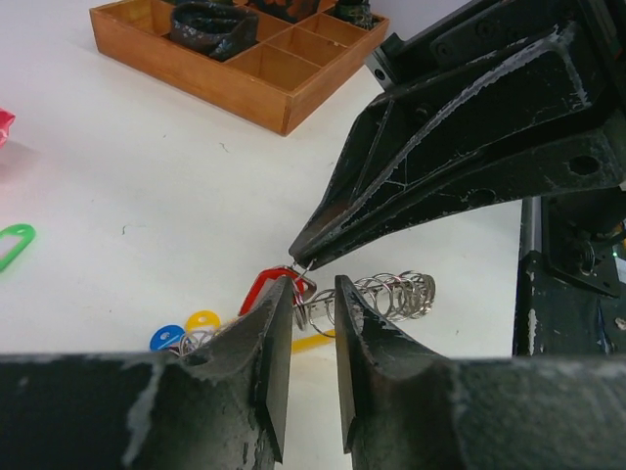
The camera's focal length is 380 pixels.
depth from camera, the wooden tray at 291,70 vs the blue tag: farther
Moving the wooden tray at 291,70 over to the green-tagged key requires a horizontal shift in the frame to the left.
Along the image's vertical axis, the green-tagged key is displaced from the yellow strip in this direction: up.
Along the camera's depth axis, the yellow strip relative to the wooden tray at 291,70 is closer.
